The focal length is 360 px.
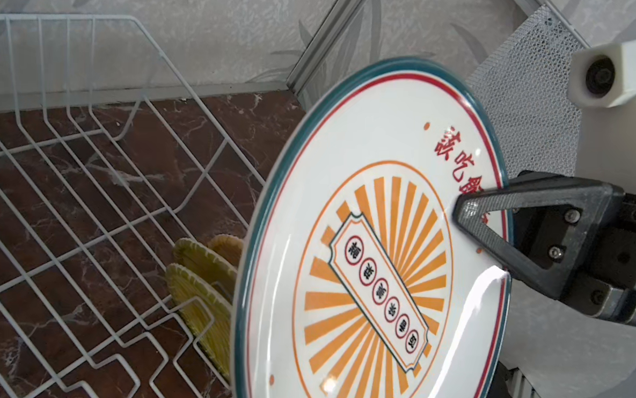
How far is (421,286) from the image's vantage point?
200mm

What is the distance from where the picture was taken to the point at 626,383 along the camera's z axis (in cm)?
63.9

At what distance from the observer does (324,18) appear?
30.22 inches

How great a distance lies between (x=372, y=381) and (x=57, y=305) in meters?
0.286

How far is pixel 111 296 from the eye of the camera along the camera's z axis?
1.076 feet

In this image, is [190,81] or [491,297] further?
[190,81]

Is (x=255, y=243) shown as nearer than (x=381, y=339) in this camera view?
Yes

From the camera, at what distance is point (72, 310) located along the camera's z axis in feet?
0.987

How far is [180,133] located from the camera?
1.687 ft

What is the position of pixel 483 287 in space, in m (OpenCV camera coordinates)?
(0.104, 0.054, 0.233)

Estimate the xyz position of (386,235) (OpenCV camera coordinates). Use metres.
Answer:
(0.033, 0.017, 0.177)

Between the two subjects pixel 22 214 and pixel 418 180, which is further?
pixel 22 214

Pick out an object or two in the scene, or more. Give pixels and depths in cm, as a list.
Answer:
- held plate [370,288]: 16.9 cm

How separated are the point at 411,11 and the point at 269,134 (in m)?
0.331

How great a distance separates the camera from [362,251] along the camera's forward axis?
164 mm

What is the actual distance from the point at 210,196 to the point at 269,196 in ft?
1.288

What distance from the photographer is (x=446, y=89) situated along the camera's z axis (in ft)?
0.594

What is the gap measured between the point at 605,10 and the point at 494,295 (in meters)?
0.537
